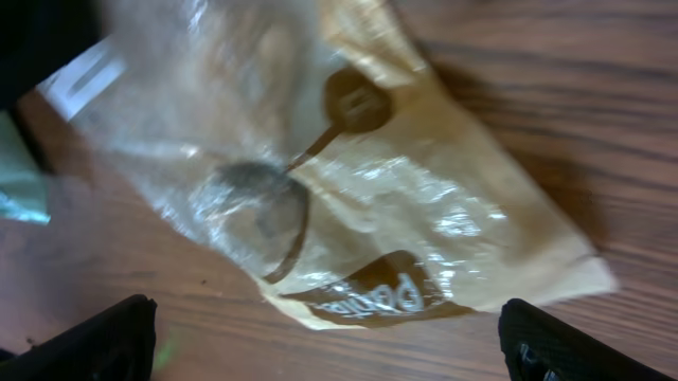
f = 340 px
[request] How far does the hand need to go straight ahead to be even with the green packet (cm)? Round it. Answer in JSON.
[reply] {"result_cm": 9}
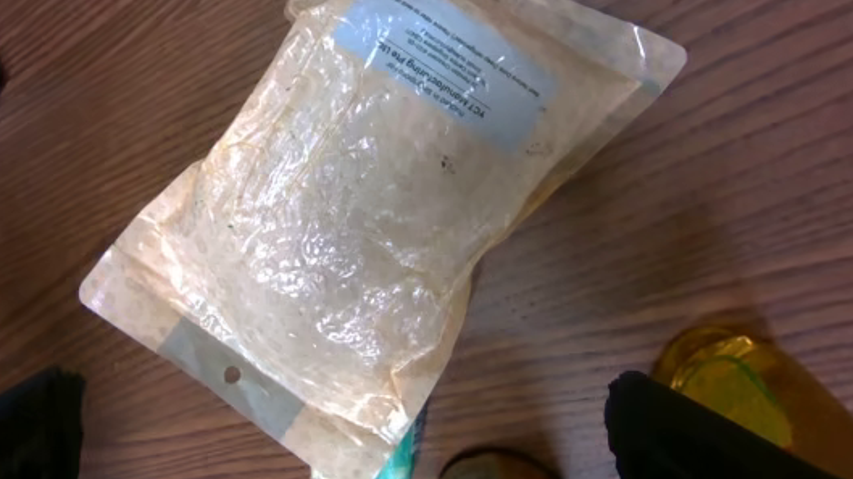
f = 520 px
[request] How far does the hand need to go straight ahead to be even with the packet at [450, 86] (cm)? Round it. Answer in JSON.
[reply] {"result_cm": 12}
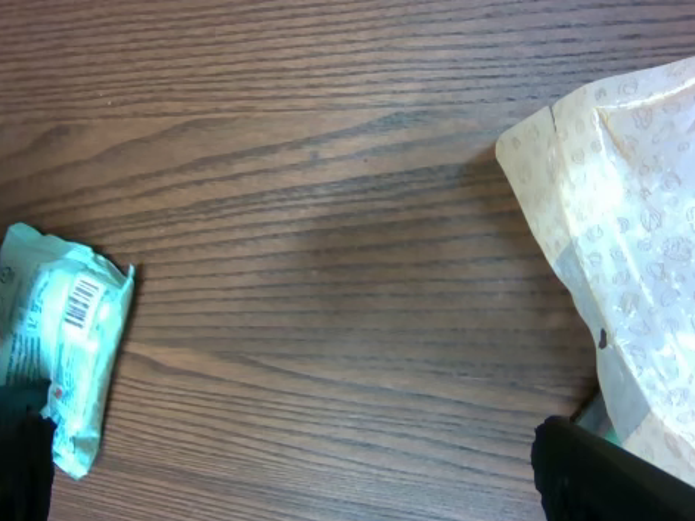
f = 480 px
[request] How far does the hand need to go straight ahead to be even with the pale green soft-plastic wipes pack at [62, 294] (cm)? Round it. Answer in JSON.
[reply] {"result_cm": 15}
